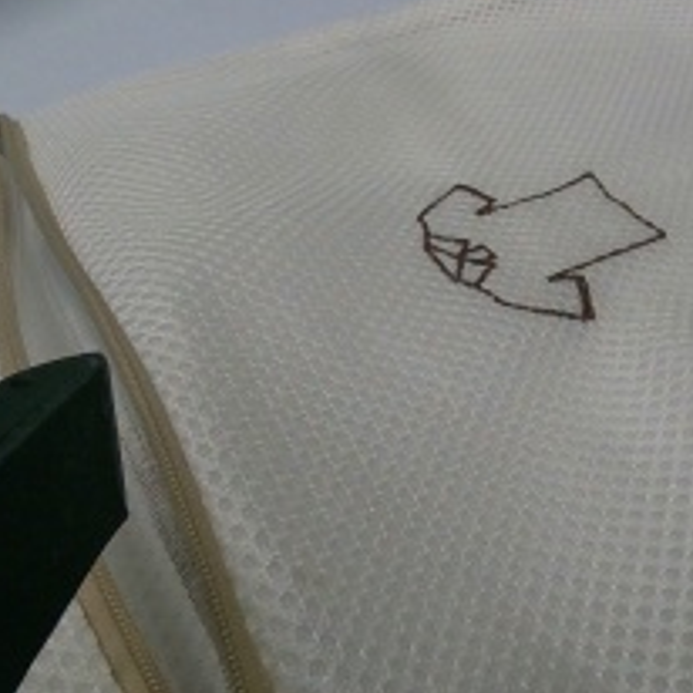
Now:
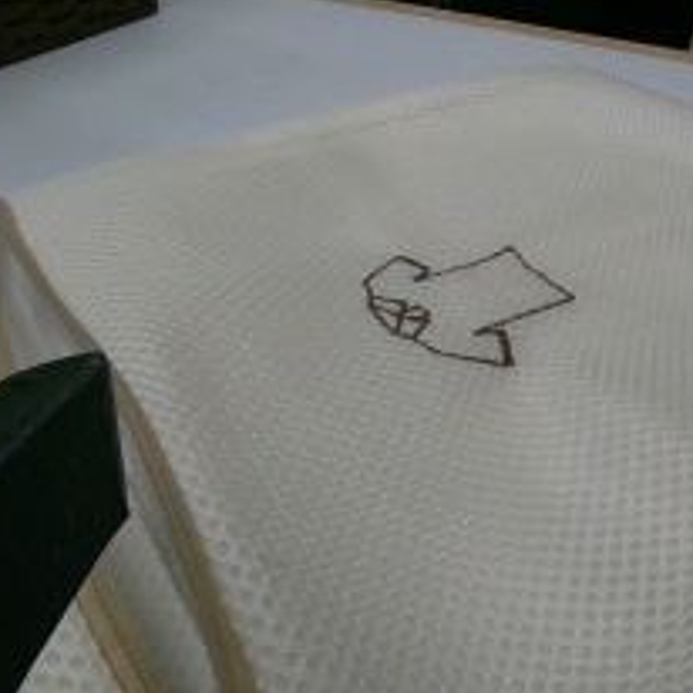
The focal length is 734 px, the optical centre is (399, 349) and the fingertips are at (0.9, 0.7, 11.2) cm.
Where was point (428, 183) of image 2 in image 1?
[494, 97]
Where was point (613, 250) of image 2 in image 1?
out of view
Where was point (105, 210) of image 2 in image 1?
[126, 133]
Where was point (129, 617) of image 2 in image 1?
[132, 613]
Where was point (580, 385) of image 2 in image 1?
[674, 344]
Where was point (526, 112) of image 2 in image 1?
[609, 9]
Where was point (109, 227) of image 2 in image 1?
[129, 154]
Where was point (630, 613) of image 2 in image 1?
out of view
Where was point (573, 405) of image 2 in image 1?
[666, 369]
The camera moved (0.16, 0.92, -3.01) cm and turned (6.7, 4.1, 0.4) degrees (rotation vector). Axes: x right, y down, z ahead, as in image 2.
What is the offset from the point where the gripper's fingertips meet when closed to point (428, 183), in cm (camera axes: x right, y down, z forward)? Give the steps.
Match in image 1: (494, 97)
Lens distortion: small
With the camera's turn undone = (494, 97) rotated by (-6.7, -4.1, -0.4) degrees = (437, 191)
Shift in x = 437 - 428 = 9 px, too small to triangulate
Depth by eye: about 29.4 cm
Right of the camera = (x - centre x) * depth / focal length = (428 - 399) * 29.4 / 734 = 1.2 cm
Down from the camera = (y - centre y) * depth / focal length = (183 - 349) * 29.4 / 734 = -6.6 cm
Offset = (right, down, depth) - fingertips = (1.2, -6.6, 29.4) - (0.9, 0.7, 11.2) = (0.3, -7.3, 18.2) cm
If I closed now, would that point be between the fingertips? no
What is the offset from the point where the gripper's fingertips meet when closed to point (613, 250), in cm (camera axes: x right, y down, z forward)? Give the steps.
Match in image 1: out of view, so can't triangulate
Depth by eye: about 25.9 cm
Right of the camera = (x - centre x) * depth / focal length = (613 - 399) * 25.9 / 734 = 7.6 cm
Down from the camera = (y - centre y) * depth / focal length = (250 - 349) * 25.9 / 734 = -3.5 cm
Offset = (right, down, depth) - fingertips = (7.6, -3.5, 25.9) - (0.9, 0.7, 11.2) = (6.7, -4.2, 14.7) cm
If I closed now, would that point be between the fingertips? no
